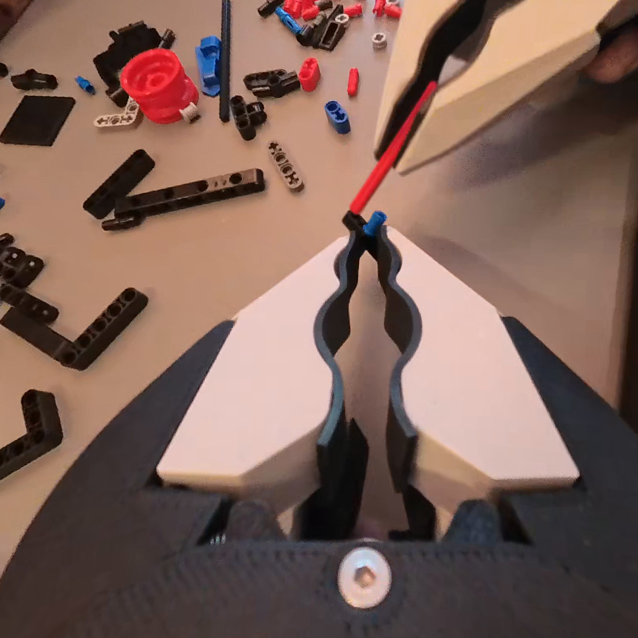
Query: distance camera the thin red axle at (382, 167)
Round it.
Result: about 13 centimetres
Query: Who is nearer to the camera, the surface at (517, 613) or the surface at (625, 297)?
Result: the surface at (517, 613)
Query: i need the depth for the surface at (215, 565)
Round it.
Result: about 5 centimetres
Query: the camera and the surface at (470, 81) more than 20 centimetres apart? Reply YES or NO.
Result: NO
